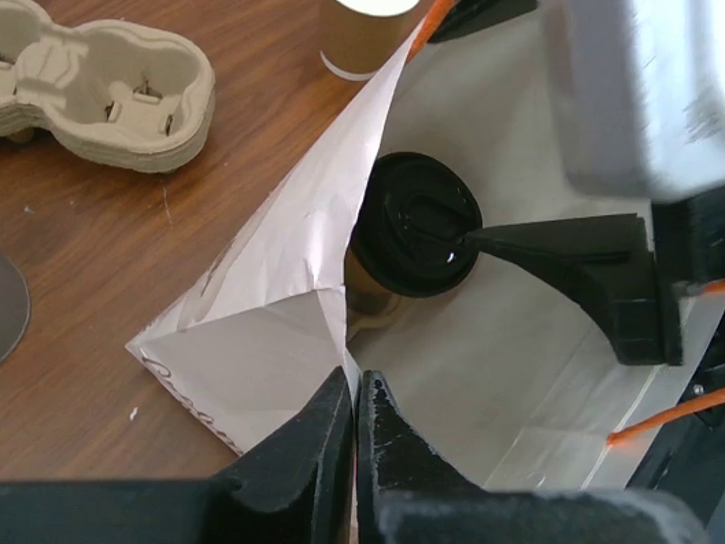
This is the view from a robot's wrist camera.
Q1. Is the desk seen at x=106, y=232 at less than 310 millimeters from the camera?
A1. No.

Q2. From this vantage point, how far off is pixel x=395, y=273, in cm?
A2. 31.4

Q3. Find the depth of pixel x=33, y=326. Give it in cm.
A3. 37.5

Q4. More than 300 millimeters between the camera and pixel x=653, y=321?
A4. No.

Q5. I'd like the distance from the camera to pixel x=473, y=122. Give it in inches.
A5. 11.8

